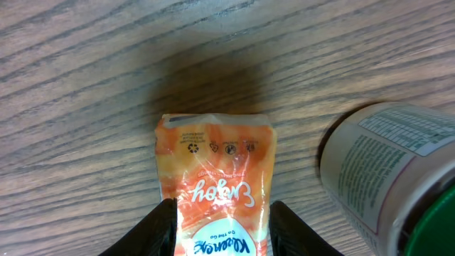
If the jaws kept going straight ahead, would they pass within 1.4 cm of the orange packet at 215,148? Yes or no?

no

